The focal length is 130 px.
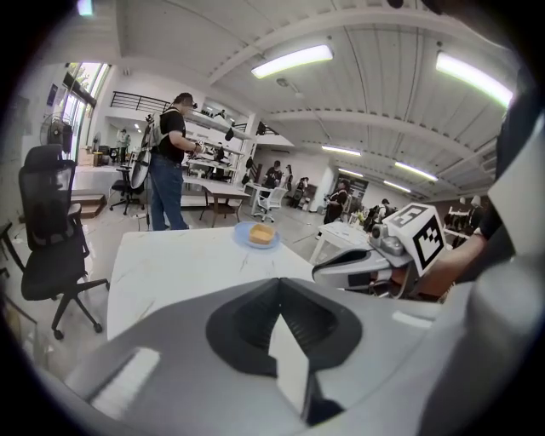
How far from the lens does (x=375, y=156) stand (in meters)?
3.277

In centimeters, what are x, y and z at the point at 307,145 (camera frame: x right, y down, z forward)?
(130.4, -281.6, 455.3)

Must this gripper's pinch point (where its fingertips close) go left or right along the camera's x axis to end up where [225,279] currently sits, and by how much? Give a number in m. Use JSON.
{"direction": "left", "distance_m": 0.159}

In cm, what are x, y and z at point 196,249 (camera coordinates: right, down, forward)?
(-29.7, 12.2, 43.8)

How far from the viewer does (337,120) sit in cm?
220.8

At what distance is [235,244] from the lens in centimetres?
55.4

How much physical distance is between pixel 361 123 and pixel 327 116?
2.424 feet

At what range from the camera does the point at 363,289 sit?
0.143 m

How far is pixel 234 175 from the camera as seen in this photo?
333.8cm

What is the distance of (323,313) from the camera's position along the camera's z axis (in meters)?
0.063

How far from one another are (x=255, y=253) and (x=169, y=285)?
343 millimetres

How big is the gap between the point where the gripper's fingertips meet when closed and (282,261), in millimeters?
452

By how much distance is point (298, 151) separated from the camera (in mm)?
5305

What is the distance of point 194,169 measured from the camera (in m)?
2.601

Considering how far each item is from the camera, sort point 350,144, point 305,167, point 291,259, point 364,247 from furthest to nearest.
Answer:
point 305,167, point 350,144, point 291,259, point 364,247

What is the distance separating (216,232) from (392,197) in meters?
6.725

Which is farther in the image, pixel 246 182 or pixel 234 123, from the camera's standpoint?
pixel 234 123

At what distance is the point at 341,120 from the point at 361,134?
0.905m

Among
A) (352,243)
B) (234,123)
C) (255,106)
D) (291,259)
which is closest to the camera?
(291,259)

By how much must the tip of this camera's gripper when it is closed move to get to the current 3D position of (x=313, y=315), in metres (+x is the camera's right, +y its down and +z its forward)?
(0.017, 0.009, -0.042)

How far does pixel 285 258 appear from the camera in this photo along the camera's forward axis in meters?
0.566

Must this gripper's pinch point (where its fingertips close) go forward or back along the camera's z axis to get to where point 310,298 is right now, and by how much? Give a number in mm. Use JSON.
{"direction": "back", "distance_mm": 37}

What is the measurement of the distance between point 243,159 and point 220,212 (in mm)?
1869

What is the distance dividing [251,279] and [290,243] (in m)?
2.086

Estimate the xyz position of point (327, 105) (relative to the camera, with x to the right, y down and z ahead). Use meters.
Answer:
(1.098, -2.328, 2.050)

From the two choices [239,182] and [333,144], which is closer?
[239,182]

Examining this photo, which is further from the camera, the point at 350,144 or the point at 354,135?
the point at 350,144
